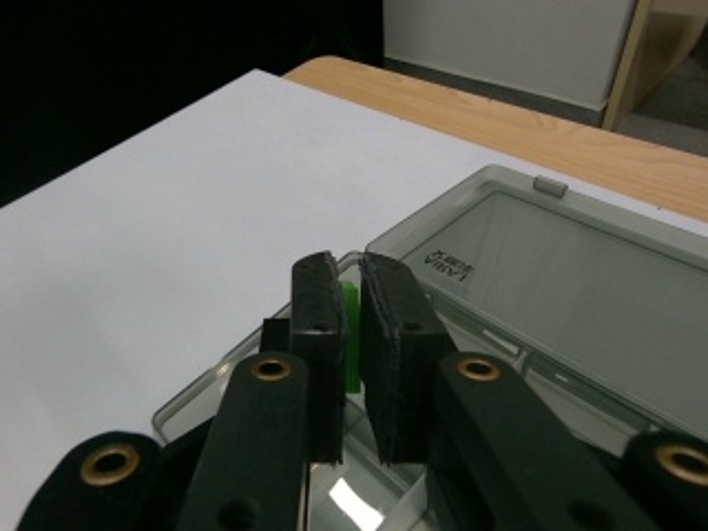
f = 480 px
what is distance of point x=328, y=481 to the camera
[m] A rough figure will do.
It's about 0.21 m away.

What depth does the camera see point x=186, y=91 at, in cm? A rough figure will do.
92 cm, roughly.

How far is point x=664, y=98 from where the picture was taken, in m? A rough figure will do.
The depth is 1.42 m.

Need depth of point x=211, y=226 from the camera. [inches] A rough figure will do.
Looks like 13 in.

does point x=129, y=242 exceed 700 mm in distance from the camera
no

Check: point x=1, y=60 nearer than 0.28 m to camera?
no

